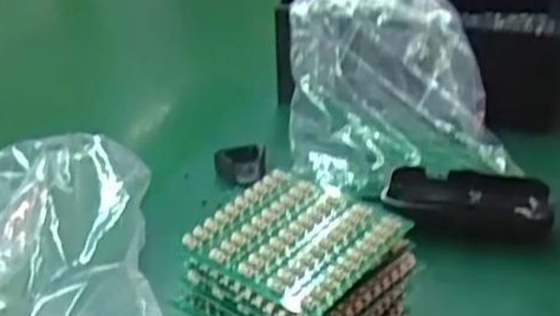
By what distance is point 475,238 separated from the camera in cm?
49.9

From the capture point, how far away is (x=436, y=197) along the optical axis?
0.523m

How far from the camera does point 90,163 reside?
1.565 ft

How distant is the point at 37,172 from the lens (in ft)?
1.434

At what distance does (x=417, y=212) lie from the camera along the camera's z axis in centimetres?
50.6

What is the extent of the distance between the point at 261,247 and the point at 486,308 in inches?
5.74

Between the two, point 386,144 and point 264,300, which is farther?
point 386,144

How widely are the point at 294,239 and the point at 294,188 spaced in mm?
40

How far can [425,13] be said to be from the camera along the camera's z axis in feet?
1.964

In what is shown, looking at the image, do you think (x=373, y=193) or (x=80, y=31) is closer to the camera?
(x=373, y=193)

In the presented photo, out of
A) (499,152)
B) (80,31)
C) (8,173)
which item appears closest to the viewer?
(8,173)

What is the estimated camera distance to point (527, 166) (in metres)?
0.683

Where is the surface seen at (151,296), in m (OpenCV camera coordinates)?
(-0.072, 0.079, 0.452)

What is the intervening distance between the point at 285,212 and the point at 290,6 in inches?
11.45

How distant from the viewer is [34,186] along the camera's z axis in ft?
1.425

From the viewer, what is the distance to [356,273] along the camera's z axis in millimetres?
362

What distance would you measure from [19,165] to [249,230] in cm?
15.3

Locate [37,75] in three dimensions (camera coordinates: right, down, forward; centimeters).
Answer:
(-34.7, -11.8, 119.2)

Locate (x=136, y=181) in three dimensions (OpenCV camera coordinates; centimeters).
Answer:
(-8.8, 1.5, 49.9)

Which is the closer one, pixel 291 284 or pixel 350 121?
pixel 291 284

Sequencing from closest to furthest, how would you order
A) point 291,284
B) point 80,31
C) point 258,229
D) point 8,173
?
point 291,284
point 258,229
point 8,173
point 80,31

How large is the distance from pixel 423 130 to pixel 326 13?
0.428 feet

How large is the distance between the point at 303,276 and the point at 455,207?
19.0cm
